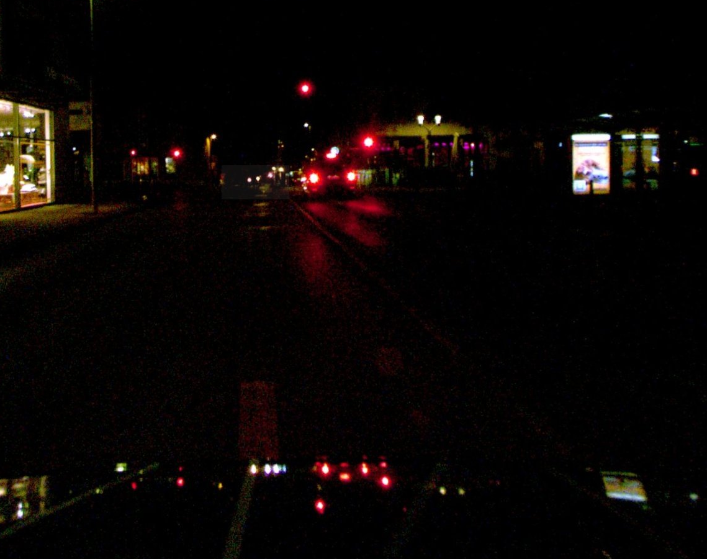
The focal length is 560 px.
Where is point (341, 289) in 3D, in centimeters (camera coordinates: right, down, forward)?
(-24, 11, 759)

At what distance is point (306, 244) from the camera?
11.7 metres

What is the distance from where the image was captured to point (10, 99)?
1550 cm

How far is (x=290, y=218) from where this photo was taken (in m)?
17.1

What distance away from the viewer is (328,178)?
77.0 feet

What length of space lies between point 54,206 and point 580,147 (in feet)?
59.8

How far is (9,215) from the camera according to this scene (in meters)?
15.9

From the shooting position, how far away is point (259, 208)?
20.8 metres

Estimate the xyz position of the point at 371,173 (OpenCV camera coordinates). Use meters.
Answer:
(0.96, -7.69, 41.03)

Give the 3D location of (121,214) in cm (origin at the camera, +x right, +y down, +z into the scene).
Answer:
(-768, -203, 1740)

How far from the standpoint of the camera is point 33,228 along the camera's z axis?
13.3 metres

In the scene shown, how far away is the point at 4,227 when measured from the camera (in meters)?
13.1

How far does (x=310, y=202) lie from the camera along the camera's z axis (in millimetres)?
23934
